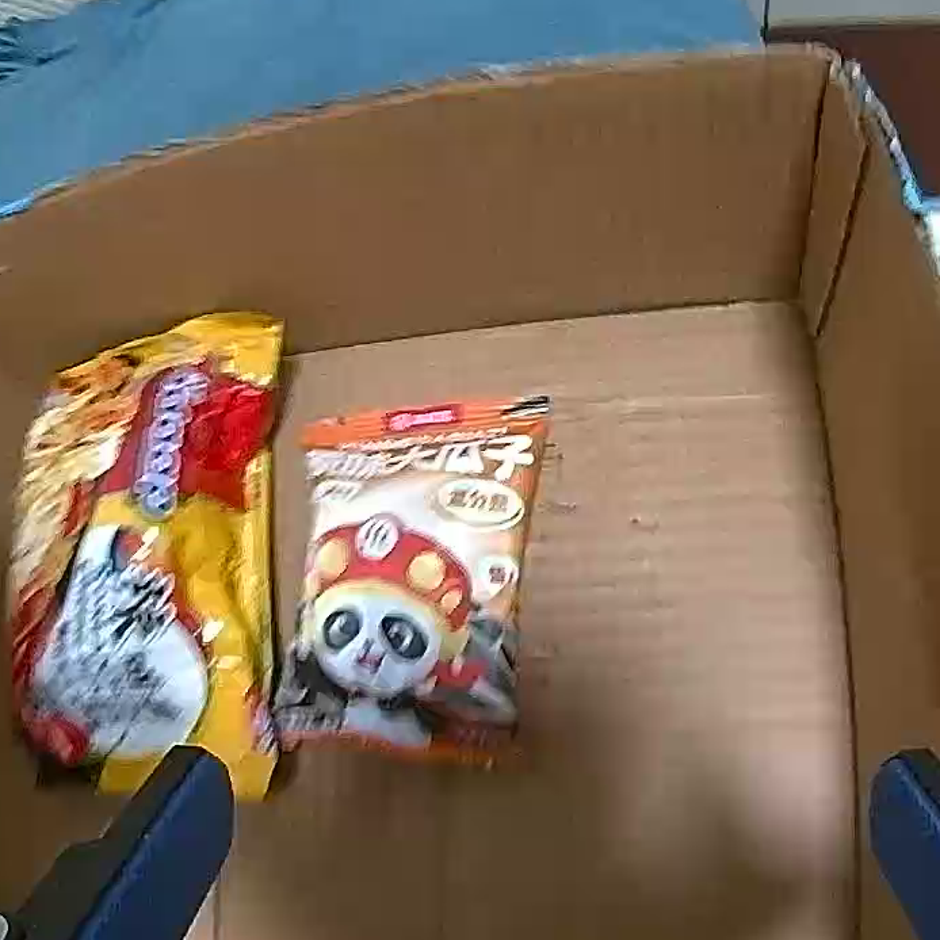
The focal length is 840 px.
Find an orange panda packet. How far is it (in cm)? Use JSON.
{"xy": [400, 657], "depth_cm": 23.1}
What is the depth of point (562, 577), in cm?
25.4
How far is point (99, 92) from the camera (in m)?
0.961
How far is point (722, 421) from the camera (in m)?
0.263
